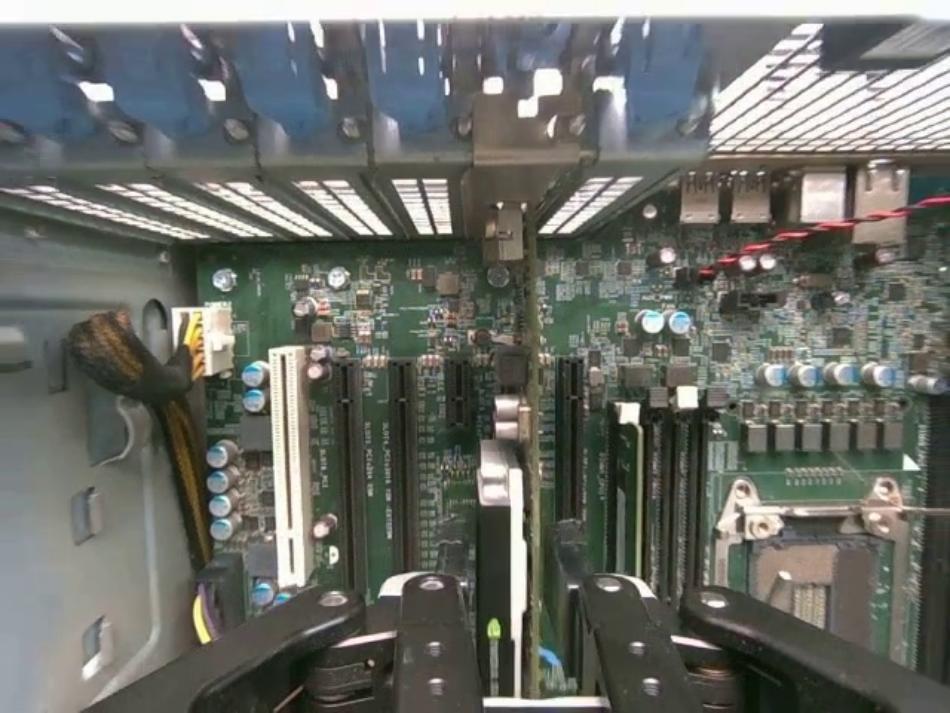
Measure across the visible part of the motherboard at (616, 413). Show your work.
Actual size: about 27.4 cm
Opposite edges: (207, 382), (926, 438)
Size in pixels = sqrt((926 - 207)^2 + (438 - 382)^2) = 721 px
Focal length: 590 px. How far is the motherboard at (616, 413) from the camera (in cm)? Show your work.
Depth = focal length * actual size / size in pixels = 590 * 27.4 / 721 = 22.4 cm
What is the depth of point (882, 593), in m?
0.227
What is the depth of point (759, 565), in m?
0.223
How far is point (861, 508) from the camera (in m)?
0.219
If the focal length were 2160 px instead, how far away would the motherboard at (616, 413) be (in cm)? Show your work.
Depth = focal length * actual size / size in pixels = 2160 * 27.4 / 721 = 82.1 cm
